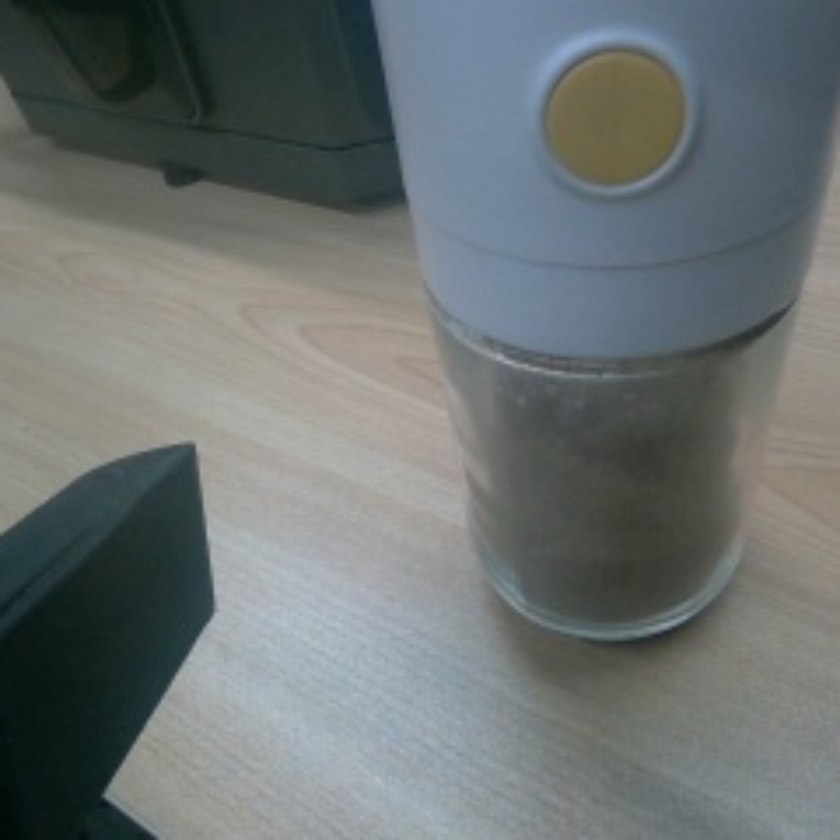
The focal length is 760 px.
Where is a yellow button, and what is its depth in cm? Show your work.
Position in the image: (617, 103)
Edge pixels: (547, 117), (684, 117)
Size in the image = 684 - 547 = 137 px
True size: about 1.2 cm
Depth = focal length * true size / size in the image = 760 * 1.2 / 137 = 6.7 cm
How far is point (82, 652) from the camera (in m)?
0.068
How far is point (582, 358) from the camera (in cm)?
9.1
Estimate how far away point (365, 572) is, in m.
0.164
